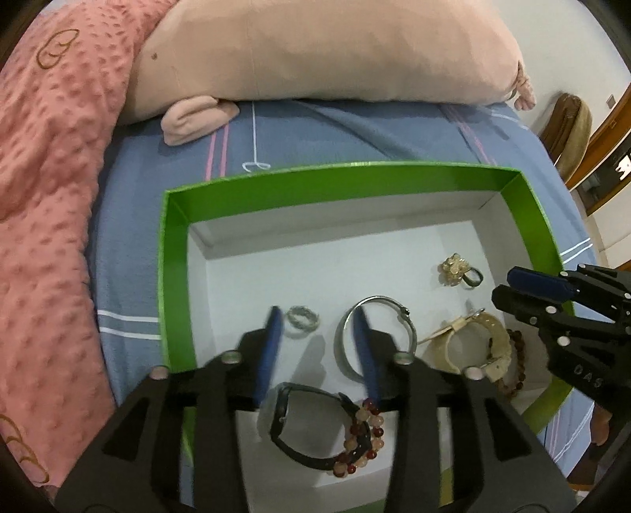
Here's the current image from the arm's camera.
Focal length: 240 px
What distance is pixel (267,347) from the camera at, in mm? It's roughly 88 mm from the lens.
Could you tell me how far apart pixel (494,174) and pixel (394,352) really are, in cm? Close to 16.9 cm.
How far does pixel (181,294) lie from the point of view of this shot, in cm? That's 11.0 cm.
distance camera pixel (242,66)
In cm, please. The depth is 17.8 cm.
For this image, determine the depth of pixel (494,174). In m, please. Maybe 0.151 m.
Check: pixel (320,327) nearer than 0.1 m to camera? no
